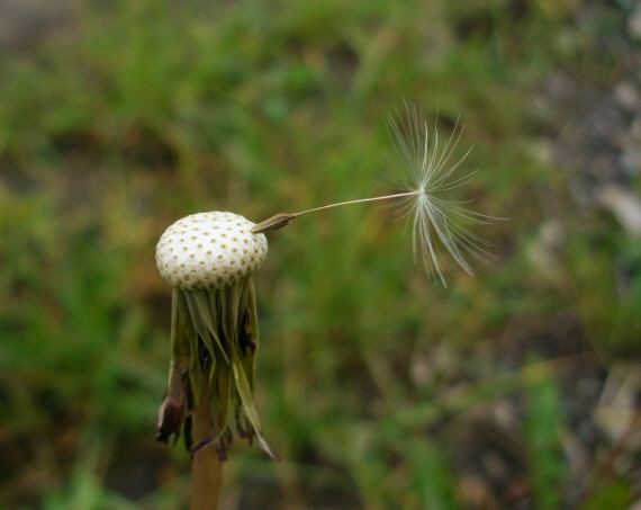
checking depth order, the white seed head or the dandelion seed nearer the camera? white seed head
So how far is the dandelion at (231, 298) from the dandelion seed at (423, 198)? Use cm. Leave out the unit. 3
